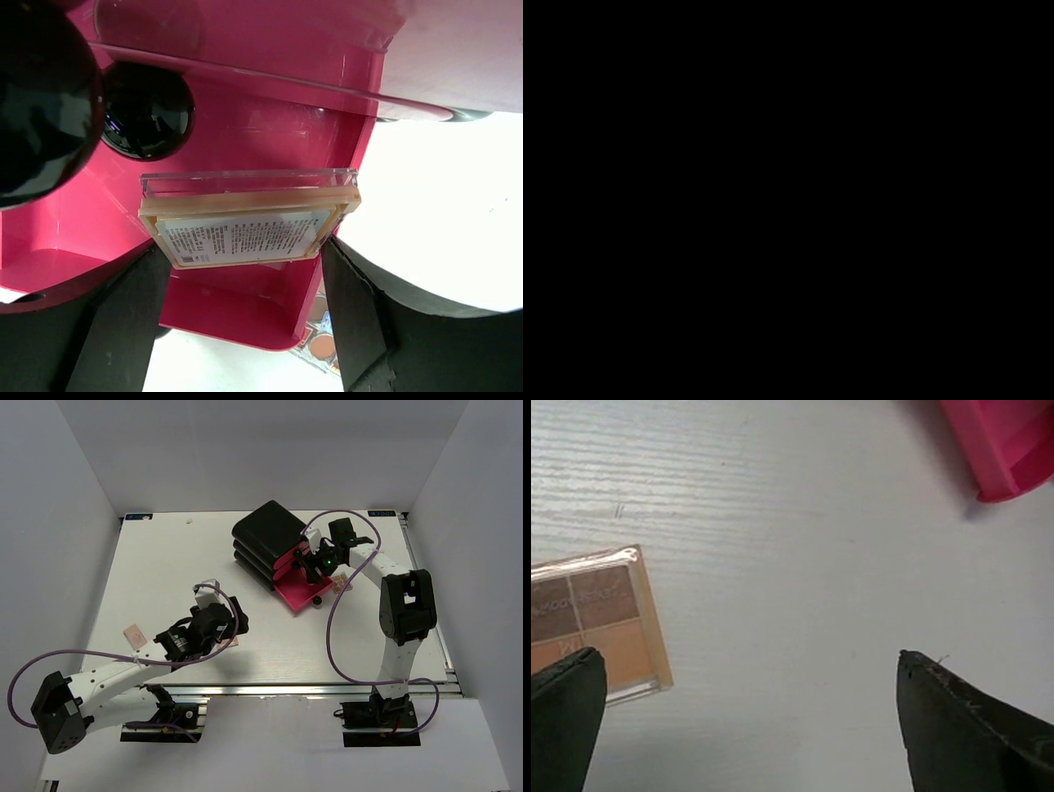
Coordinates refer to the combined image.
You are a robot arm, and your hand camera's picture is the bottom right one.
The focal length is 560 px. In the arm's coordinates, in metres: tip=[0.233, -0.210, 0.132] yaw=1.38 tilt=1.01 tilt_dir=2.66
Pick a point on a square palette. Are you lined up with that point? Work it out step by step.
Square palette: pixel (579, 626)
Where the gripper would land if it went straight down: (651, 650)
Gap right in the picture: about -0.032 m
Gap up in the picture: about 0.010 m
Picture right, in the arm's axes = (cos(yaw), sin(yaw)) = (cos(1.38), sin(1.38)) = (0.190, 0.982)
Picture up, in the arm's axes = (-sin(yaw), cos(yaw)) = (-0.982, 0.190)
Move = gap right * picture right + gap up * picture up = -0.032 * (0.190, 0.982) + 0.010 * (-0.982, 0.190) = (-0.016, -0.030) m
Goal = tip + move = (0.233, -0.210) + (-0.016, -0.030) = (0.217, -0.240) m
Length of the move = sqrt((-0.016)^2 + (-0.030)^2) = 0.034 m
Lined up (within 0.02 m)? 0.034 >= 0.02, so no
